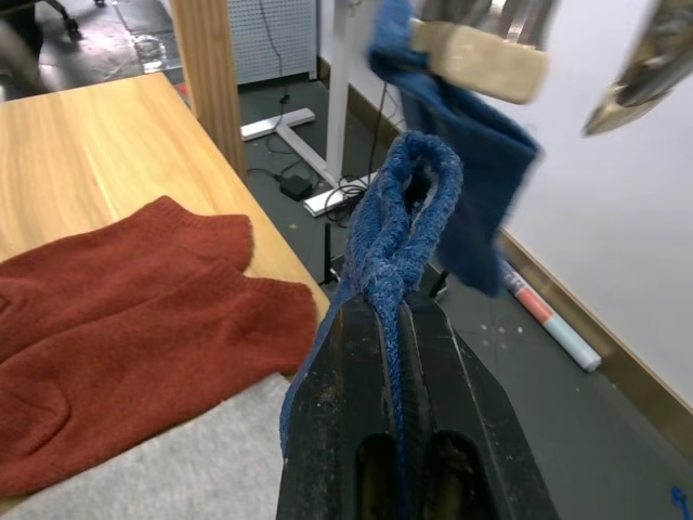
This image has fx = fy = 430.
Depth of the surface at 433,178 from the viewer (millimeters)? 110 millimeters
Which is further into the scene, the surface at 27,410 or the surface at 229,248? The surface at 229,248
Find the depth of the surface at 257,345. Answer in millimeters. 244 millimeters
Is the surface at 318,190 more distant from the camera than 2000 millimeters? No
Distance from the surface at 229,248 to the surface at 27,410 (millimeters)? 141 millimeters
